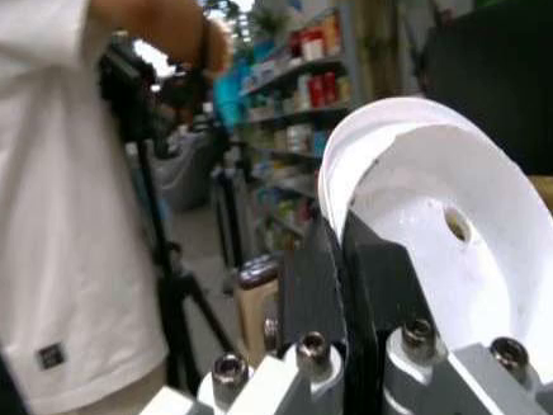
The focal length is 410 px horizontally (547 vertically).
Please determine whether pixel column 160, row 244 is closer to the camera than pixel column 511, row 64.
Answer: Yep.
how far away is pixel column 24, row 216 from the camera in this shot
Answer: Approximately 69.7 centimetres.
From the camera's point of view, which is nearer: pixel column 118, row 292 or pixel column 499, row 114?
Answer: Pixel column 118, row 292.
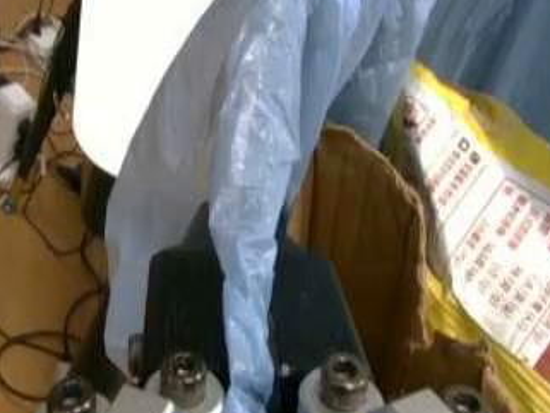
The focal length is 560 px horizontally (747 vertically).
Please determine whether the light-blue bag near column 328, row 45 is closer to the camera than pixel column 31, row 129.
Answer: Yep.
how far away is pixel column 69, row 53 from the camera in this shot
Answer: Approximately 103.5 centimetres.
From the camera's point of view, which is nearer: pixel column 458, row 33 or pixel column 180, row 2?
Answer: Pixel column 458, row 33.
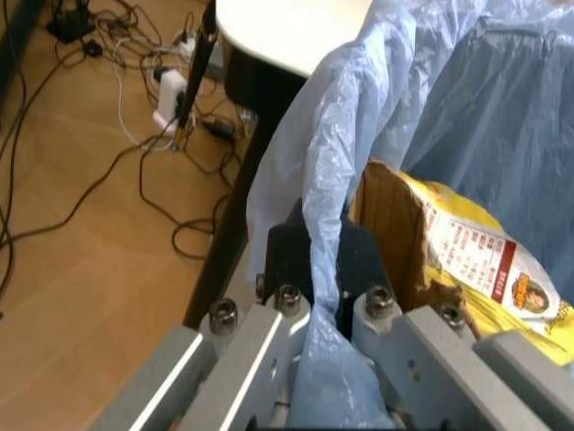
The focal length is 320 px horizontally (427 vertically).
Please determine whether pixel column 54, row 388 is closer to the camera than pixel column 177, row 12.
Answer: Yep.
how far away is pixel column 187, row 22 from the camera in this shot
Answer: Approximately 177.2 centimetres.
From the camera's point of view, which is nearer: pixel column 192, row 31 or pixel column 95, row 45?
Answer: Pixel column 95, row 45.
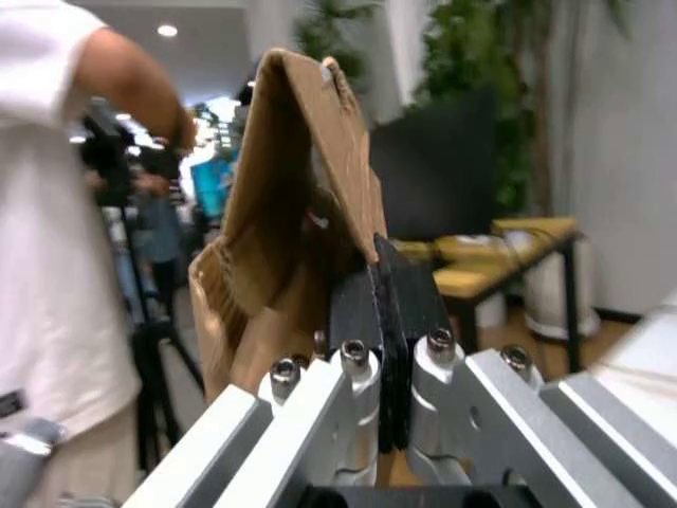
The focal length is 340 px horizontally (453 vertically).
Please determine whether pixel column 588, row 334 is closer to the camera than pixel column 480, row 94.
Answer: Nope.
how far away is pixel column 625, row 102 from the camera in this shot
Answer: Approximately 209.7 centimetres.
